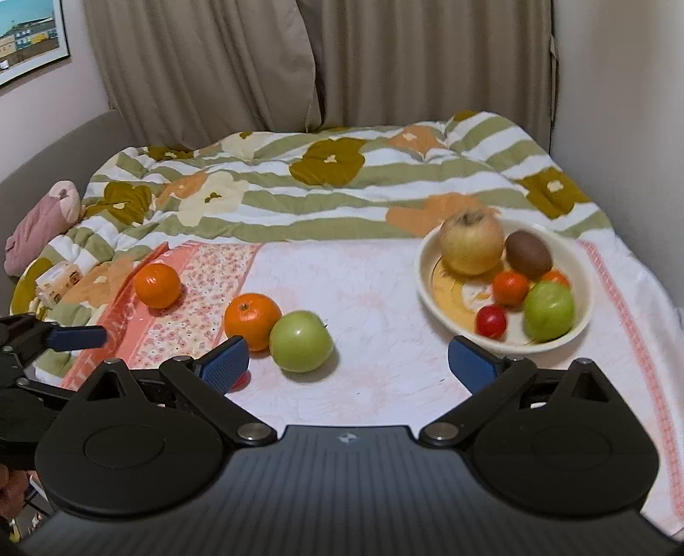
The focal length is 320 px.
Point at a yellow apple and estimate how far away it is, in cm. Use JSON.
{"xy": [471, 242], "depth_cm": 30.2}
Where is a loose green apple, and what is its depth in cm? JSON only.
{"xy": [300, 341], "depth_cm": 25.5}
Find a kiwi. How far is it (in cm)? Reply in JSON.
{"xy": [528, 252], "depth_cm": 31.0}
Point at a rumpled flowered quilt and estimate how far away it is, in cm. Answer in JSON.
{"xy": [324, 183], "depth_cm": 95.7}
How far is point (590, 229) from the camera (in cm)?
57.3
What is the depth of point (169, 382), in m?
0.074
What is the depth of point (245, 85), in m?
1.224
